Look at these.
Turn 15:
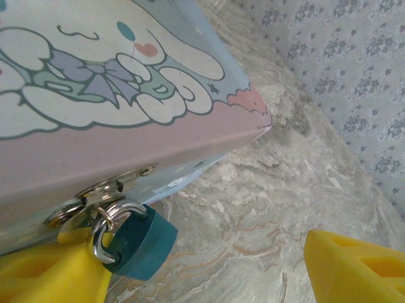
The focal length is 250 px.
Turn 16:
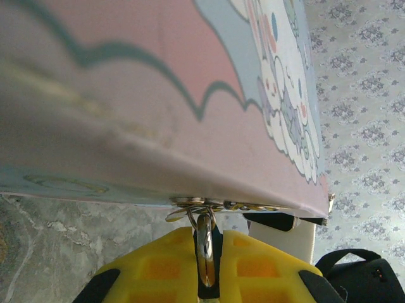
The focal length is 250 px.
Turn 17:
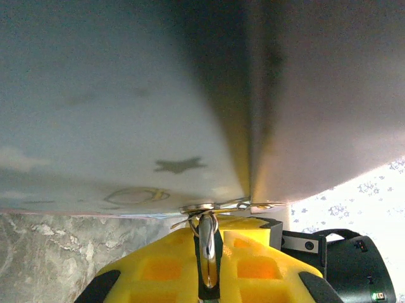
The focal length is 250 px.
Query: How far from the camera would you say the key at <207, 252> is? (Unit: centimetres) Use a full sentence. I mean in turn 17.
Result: The camera sees the key at <207, 252> at a depth of 7.3 centimetres.
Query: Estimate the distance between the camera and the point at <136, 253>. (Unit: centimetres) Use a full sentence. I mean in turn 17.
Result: Along the camera's viewing axis, the point at <136, 253> is 7.2 centimetres out.
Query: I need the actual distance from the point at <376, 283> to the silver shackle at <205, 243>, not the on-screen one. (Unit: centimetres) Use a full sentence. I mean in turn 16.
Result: The straight-line distance between the point at <376, 283> and the silver shackle at <205, 243> is 16.8 centimetres.
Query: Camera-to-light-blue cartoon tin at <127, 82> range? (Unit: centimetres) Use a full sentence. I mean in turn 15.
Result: The image puts the light-blue cartoon tin at <127, 82> at a depth of 7.1 centimetres.
